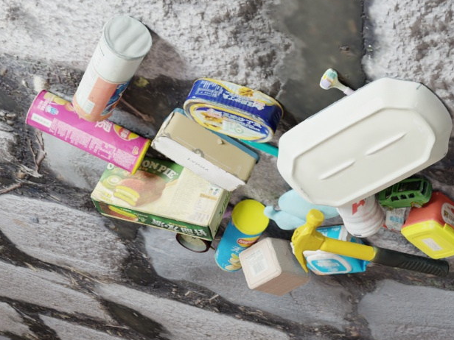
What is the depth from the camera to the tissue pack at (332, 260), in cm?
128.9
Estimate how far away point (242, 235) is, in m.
1.317
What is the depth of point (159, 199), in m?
1.226
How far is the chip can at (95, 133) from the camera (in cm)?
120.5
